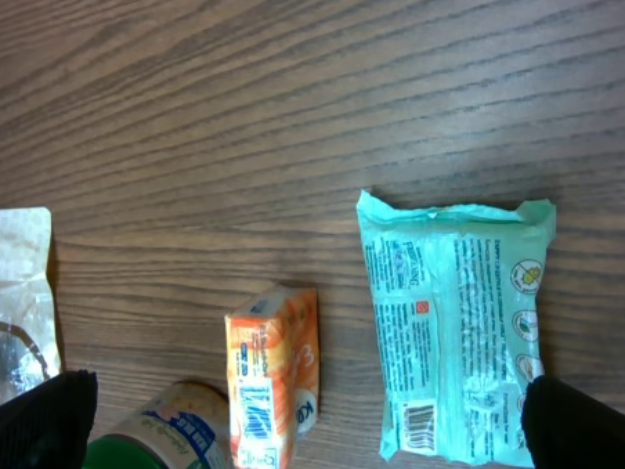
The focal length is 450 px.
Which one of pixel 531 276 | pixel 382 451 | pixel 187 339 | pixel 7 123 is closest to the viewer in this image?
pixel 531 276

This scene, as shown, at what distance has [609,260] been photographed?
18.1 cm

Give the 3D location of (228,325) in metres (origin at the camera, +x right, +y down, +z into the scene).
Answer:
(-0.035, 0.039, 0.190)

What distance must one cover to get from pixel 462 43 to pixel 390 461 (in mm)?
204

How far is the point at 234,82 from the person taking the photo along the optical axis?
0.23 metres

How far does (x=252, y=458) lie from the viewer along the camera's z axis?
19.7cm

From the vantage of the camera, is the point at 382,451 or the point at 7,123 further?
the point at 7,123

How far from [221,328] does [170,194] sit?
8.1cm

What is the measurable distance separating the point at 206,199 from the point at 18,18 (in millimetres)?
172

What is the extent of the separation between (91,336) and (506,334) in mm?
254

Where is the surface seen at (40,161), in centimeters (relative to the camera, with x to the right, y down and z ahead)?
(-17.5, -4.7, 28.6)

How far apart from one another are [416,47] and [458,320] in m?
0.12

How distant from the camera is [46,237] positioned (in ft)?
0.95

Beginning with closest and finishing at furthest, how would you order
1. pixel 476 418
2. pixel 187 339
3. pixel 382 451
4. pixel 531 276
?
pixel 531 276, pixel 476 418, pixel 382 451, pixel 187 339

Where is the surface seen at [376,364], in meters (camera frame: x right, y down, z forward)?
(0.032, 0.065, 0.225)

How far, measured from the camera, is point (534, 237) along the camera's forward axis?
164 millimetres

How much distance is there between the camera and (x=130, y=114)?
0.26 m

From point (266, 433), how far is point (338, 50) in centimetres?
17.5

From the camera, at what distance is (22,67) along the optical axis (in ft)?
0.92

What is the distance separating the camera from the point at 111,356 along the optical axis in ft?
0.95

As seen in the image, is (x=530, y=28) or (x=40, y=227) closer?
(x=530, y=28)

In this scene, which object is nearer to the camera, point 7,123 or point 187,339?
point 187,339

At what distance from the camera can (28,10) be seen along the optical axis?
0.887 ft
